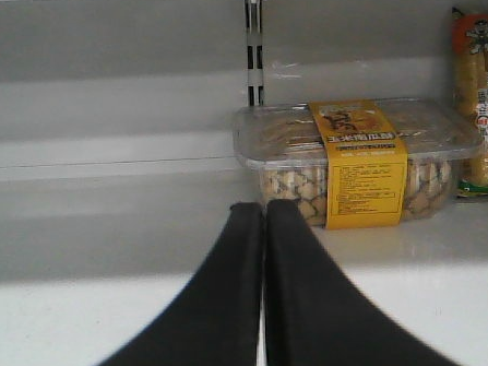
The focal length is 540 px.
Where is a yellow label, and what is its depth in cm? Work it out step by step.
Position in the image: (367, 155)
Edge pixels: (328, 167), (406, 156)
Apparent size = √((406 - 328)² + (167 - 156)²) = 79 px
Physical size ≈ 7.1 cm
Depth = focal length · physical size / apparent size = 540 · 7.1 / 79 = 48.5 cm
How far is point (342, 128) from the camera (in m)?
0.539
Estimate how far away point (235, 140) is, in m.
0.551
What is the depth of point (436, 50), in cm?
62.4
